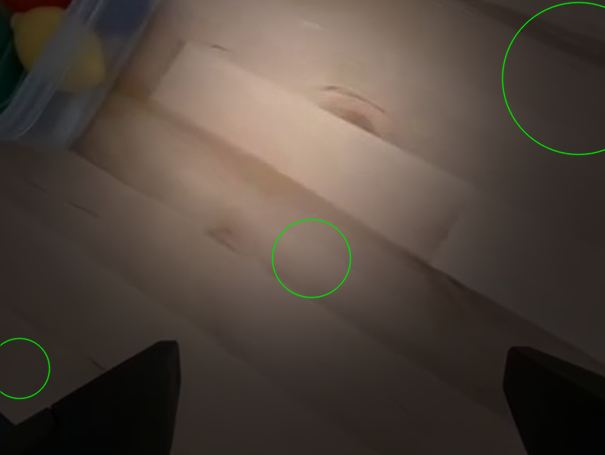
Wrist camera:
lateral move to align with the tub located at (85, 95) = 127 mm left
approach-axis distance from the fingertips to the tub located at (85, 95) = 216 mm
